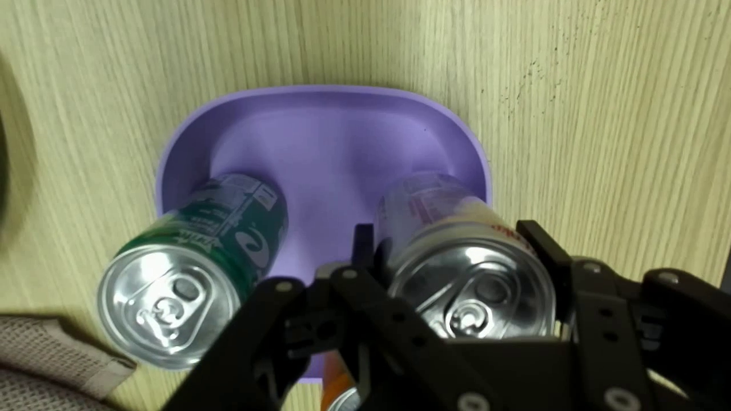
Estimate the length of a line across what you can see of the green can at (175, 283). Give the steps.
True size ≈ 10.3 cm
Edge pixels: (124, 351), (255, 179)
Apparent size = sqrt((255 - 124)^2 + (351 - 179)^2) = 216 px
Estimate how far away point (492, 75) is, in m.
0.236
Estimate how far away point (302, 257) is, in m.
0.269
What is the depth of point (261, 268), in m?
0.182
